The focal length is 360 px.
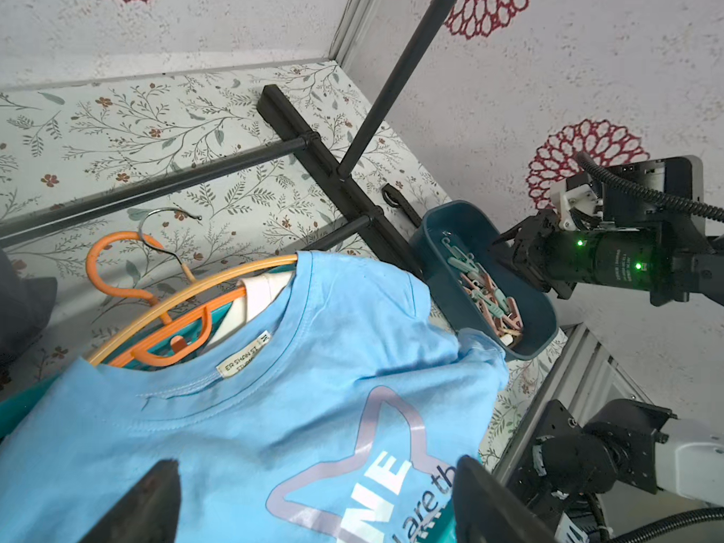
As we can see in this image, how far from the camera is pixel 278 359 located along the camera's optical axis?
279 millimetres

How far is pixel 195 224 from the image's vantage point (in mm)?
425

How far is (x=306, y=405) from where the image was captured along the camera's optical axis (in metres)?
0.266

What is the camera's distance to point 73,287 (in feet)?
1.080

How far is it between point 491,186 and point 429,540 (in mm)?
625

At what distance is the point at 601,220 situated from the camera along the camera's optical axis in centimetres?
41.1

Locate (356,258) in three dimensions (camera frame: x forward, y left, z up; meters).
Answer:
(0.353, 0.008, 0.011)

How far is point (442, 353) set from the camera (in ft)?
1.117

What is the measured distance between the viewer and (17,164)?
14.13 inches

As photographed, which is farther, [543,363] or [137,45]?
[543,363]

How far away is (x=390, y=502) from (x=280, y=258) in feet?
0.645

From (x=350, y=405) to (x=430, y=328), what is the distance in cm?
11.3

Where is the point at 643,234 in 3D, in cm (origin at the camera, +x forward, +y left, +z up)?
(37.3, -26.5, 3.3)

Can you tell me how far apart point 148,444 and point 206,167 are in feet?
1.079

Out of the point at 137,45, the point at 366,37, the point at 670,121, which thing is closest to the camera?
the point at 137,45

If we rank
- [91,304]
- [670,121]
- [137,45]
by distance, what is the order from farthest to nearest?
1. [670,121]
2. [137,45]
3. [91,304]

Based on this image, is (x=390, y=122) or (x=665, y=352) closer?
(x=665, y=352)

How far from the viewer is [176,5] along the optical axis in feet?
1.622

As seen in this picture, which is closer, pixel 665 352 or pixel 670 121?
pixel 670 121

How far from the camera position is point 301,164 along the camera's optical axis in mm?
566

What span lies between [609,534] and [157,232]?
2.165 feet

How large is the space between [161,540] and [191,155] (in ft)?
1.591

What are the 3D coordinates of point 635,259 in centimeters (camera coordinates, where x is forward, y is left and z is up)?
(37.5, -26.0, 1.1)
